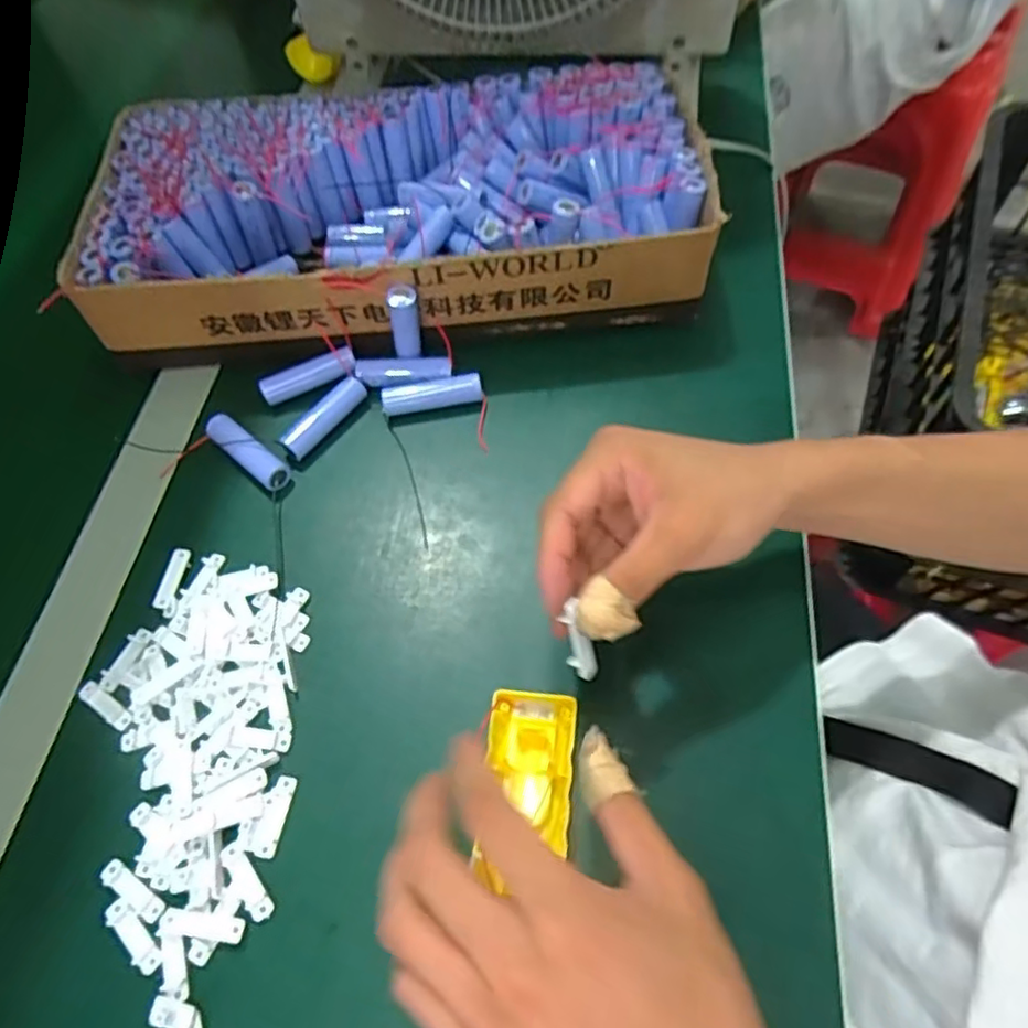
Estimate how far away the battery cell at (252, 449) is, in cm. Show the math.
Edge pixels: (208, 419), (286, 486)
Real span ≈ 6.6 cm
Span in the image = √((286 - 208)² + (486 - 419)²) = 103 px
Focal length ≈ 700 px
Depth = focal length × real span / span in the image = 700 × 6.6 / 103 = 44.9 cm
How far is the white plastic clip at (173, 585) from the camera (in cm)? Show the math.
Edge pixels: (186, 549), (163, 616)
Real span ≈ 4.2 cm
Span in the image = √((186 - 163)² + (616 - 549)²) = 71 px
Depth = focal length × real span / span in the image = 700 × 4.2 / 71 = 41.4 cm
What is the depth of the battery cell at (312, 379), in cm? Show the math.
Edge pixels: (261, 395), (354, 356)
Real span ≈ 6.9 cm
Span in the image = √((354 - 261)² + (395 - 356)²) = 101 px
Depth = focal length × real span / span in the image = 700 × 6.9 / 101 = 47.8 cm
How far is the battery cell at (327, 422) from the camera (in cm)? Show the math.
Edge pixels: (287, 454), (361, 381)
Real span ≈ 6.8 cm
Span in the image = √((361 - 287)² + (454 - 381)²) = 104 px
Depth = focal length × real span / span in the image = 700 × 6.8 / 104 = 45.8 cm
